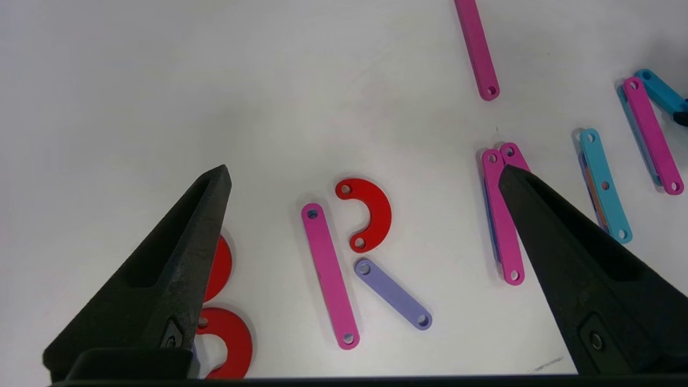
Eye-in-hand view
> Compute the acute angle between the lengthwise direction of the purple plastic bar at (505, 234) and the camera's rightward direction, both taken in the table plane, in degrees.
81
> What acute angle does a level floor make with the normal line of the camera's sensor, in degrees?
81
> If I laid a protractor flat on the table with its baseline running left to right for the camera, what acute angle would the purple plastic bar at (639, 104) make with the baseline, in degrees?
72
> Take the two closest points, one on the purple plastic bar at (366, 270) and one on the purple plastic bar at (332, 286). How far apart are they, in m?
0.014
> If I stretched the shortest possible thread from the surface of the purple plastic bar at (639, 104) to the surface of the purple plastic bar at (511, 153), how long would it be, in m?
0.134
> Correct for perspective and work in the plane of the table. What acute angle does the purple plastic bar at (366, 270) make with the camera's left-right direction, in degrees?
41
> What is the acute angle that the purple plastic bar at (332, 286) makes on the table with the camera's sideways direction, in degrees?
73
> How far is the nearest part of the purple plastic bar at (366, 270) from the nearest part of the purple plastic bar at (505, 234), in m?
0.077
